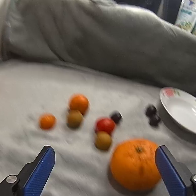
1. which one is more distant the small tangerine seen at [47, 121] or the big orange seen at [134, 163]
It would be the small tangerine.
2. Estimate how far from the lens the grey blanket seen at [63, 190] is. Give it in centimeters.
15.4 centimeters.
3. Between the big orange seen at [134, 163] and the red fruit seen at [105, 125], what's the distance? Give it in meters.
Roughly 0.091 meters.
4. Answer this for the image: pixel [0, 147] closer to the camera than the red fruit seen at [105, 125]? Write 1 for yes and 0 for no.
1
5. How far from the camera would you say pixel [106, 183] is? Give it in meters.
Maybe 0.173 meters.
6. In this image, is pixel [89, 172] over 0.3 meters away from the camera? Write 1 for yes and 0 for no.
0
